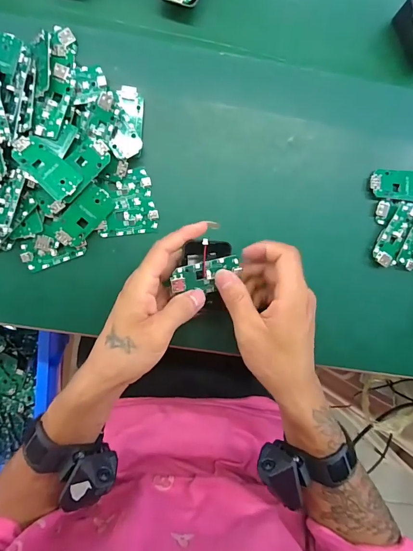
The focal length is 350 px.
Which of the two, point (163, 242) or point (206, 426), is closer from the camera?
point (163, 242)

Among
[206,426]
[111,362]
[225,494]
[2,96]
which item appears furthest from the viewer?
[206,426]

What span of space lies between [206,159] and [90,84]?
0.126 meters

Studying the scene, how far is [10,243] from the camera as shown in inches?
13.51

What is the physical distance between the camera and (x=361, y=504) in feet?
1.077

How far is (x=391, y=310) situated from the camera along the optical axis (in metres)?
0.377

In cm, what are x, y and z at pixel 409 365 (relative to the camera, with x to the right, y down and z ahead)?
(22.0, 9.8, 37.8)

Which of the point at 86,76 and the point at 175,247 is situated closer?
the point at 175,247

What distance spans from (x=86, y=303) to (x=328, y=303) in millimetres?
255

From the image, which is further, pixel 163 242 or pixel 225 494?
pixel 225 494

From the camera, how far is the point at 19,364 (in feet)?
2.234

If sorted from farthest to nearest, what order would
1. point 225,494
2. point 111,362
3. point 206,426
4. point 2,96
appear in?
point 206,426 → point 225,494 → point 2,96 → point 111,362

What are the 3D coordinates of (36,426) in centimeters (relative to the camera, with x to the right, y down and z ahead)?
(-14.6, 13.0, 30.0)

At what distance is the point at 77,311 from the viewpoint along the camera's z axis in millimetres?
363

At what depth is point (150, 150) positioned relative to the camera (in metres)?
0.345

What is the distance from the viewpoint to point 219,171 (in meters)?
0.347

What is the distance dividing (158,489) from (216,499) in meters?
0.064

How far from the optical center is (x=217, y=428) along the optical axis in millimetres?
428

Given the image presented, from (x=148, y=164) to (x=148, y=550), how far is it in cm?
34.3

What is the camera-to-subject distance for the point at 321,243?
0.371 meters

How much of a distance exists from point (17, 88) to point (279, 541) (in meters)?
0.473

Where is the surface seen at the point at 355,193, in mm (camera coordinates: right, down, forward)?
(156, -86, 365)

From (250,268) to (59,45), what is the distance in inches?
10.70
